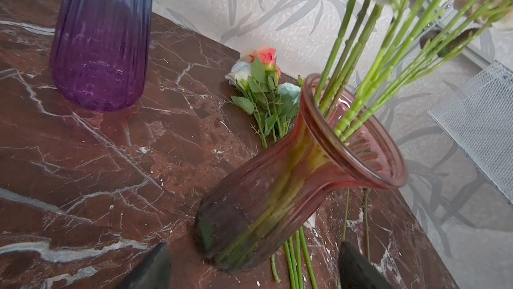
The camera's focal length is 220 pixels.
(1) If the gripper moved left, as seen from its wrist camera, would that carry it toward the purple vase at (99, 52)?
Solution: yes
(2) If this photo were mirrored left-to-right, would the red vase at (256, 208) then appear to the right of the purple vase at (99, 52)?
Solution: no
